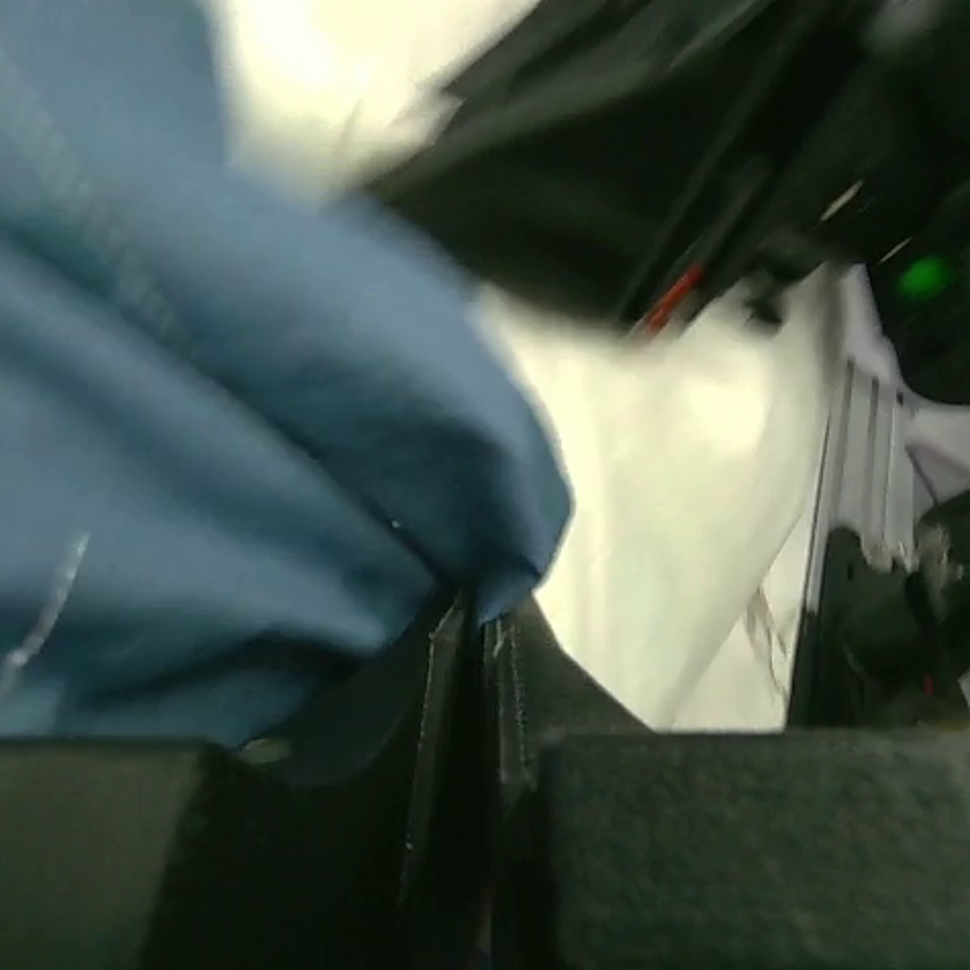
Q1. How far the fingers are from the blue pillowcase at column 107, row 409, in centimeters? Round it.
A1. 7 cm

